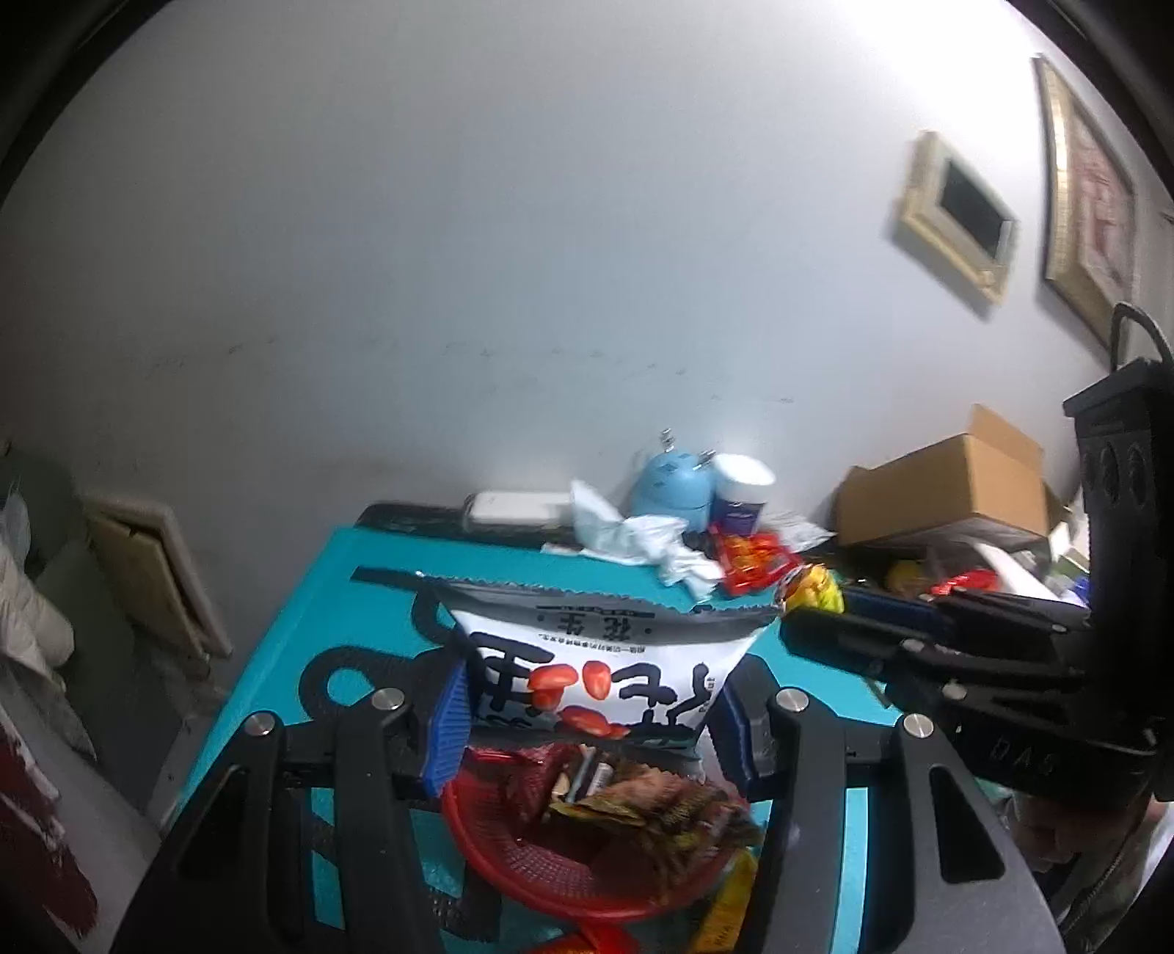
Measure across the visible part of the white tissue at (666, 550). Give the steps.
Physical size ≈ 16.7 cm
Opposite edges: (571, 511), (722, 573)
Size in pixels = sqrt((722 - 571)^2 + (573 - 511)^2) = 163 px
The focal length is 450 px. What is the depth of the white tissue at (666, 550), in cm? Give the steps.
Distance from the camera = focal length * physical size / size in pixels = 450 * 16.7 / 163 = 46.1 cm
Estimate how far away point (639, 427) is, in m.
0.51
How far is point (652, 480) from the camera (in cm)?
47.7
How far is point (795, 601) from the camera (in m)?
0.14
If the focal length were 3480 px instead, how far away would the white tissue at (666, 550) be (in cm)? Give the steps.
Distance from the camera = focal length * physical size / size in pixels = 3480 * 16.7 / 163 = 356.5 cm
